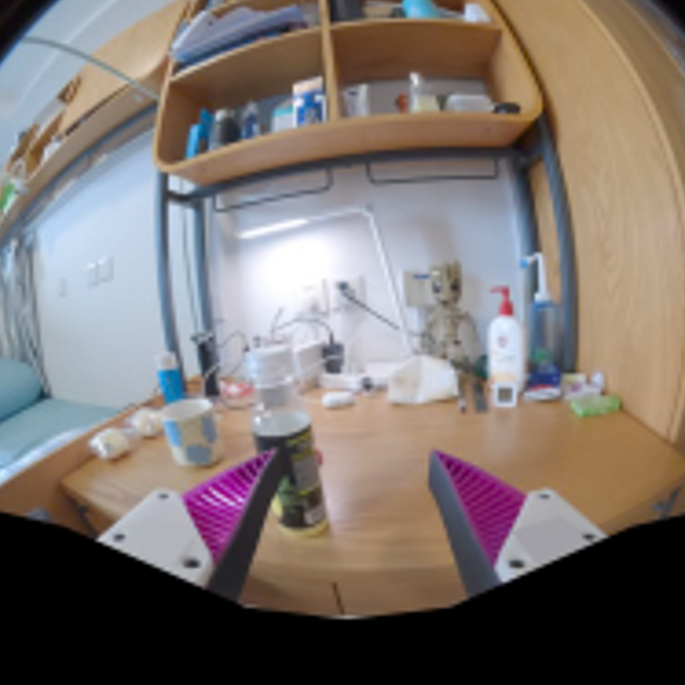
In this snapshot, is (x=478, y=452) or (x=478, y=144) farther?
(x=478, y=144)

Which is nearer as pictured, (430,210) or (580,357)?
(580,357)

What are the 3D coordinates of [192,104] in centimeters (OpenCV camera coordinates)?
(-40.2, -61.5, 58.6)

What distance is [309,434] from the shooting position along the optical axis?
258 mm

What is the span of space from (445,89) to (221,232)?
0.734 meters

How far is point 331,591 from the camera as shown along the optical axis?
0.216m

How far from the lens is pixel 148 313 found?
0.897m

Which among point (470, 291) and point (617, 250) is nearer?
point (617, 250)

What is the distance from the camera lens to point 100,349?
3.186ft

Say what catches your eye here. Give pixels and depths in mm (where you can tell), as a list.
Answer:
- clear cup (269, 401)
- small dark bottle (302, 492): 255 mm
- cluttered wooden worktop (379, 463): 392 mm
- white bottle (507, 349): 511 mm

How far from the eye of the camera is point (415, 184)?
0.703 m

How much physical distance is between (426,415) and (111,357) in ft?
3.612

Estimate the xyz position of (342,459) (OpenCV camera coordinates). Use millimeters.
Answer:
(-1, 159, 413)

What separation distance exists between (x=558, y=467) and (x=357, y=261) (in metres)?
0.626

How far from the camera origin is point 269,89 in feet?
2.085

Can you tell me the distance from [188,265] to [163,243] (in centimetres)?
22.1

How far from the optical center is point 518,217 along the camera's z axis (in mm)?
655

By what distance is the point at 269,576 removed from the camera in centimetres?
22.5
